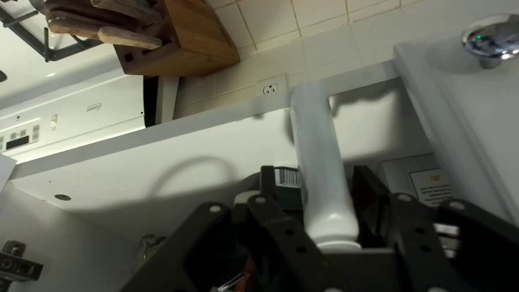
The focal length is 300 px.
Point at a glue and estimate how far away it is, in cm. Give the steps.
Position in the image: (322, 157)
Endpoints: (299, 170), (343, 164)
Size in pixels = √((343 - 299)² + (170 - 164)²) = 44 px
Physical size ≈ 2.4 cm
Distance from the camera = focal length × physical size / size in pixels = 300 × 2.4 / 44 = 16.4 cm
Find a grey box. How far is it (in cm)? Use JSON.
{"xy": [431, 186], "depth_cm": 25.7}
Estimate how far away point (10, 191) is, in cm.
28.9
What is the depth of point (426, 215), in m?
0.119
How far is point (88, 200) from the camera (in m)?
0.326
